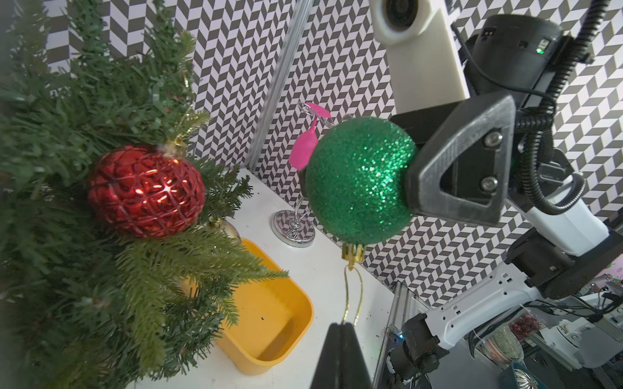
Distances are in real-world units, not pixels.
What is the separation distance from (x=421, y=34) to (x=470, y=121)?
0.069 m

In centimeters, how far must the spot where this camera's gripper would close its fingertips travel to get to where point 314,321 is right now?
45.4

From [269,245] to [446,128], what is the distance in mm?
570

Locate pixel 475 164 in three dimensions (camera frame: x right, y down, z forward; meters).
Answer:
(0.081, -0.020, 0.118)

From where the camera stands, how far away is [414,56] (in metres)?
0.140

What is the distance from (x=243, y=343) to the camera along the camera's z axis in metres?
0.392

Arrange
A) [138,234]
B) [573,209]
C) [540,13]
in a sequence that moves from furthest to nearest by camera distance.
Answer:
[540,13]
[573,209]
[138,234]

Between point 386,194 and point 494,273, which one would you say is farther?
point 494,273

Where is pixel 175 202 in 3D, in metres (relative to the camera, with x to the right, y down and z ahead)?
(-0.087, -0.001, 0.127)

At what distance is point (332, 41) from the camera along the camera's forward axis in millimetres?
661

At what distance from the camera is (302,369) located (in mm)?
411

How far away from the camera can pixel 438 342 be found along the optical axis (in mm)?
411

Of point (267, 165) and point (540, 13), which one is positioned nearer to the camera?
point (540, 13)

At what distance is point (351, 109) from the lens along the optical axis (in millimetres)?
693

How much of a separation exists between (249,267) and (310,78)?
724mm

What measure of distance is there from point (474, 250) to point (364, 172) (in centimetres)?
72.8

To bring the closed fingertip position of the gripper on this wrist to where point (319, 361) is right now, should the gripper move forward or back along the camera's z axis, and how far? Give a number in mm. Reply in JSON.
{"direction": "back", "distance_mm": 25}

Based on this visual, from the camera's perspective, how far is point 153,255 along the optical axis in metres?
0.145

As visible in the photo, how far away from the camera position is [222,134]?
2.318 feet

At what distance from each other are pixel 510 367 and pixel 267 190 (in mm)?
940

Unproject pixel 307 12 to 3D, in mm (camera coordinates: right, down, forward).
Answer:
(-54, -547, 662)

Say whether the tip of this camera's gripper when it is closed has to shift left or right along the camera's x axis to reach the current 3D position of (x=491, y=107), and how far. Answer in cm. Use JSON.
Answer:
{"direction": "right", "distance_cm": 7.8}

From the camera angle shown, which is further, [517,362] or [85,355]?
[517,362]

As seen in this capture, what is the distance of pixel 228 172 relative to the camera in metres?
0.195

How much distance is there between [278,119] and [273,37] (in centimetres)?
22.9

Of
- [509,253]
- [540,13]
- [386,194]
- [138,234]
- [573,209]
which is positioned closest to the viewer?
[386,194]

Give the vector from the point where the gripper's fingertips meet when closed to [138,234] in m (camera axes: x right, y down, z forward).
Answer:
(-0.109, -0.034, 0.031)
